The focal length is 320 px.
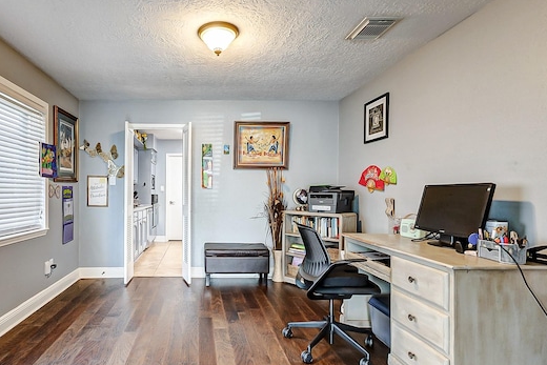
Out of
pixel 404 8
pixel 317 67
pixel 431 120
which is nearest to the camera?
pixel 404 8

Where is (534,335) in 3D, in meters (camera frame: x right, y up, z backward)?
(1.27, -0.75, -1.65)

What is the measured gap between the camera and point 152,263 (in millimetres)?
4981

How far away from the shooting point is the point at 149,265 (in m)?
4.84

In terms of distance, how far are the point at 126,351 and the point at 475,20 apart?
10.8 ft

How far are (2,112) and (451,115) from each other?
11.5ft

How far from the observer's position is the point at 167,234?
725 centimetres

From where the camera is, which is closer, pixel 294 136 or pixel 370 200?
pixel 370 200

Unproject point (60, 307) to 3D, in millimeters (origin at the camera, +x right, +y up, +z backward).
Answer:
(-2099, -1233, -3010)

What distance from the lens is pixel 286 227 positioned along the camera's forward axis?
13.8 feet

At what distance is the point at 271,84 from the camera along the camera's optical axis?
3.74 meters

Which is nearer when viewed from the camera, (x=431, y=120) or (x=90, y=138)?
(x=431, y=120)

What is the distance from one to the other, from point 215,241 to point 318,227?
1416 mm

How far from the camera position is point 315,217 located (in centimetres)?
395

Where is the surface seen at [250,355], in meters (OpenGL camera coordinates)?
(-0.16, -1.23, -2.26)

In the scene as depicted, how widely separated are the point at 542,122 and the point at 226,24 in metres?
1.98

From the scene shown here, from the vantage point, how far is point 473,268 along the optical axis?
5.39 ft

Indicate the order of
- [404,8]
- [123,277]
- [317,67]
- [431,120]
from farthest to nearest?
[123,277], [317,67], [431,120], [404,8]

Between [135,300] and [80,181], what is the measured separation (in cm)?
181

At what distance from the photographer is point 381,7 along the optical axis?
220cm

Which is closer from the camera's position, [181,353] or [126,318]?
[181,353]

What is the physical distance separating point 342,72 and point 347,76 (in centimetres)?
15

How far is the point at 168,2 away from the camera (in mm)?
2046
